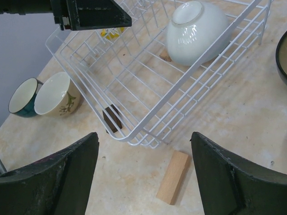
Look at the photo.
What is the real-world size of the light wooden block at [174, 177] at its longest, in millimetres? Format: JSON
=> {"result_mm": 74}
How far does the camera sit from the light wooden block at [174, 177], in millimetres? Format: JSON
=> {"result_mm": 284}
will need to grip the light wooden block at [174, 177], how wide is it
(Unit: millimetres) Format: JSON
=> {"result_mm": 28}
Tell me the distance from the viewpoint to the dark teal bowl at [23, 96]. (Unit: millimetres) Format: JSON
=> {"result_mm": 539}
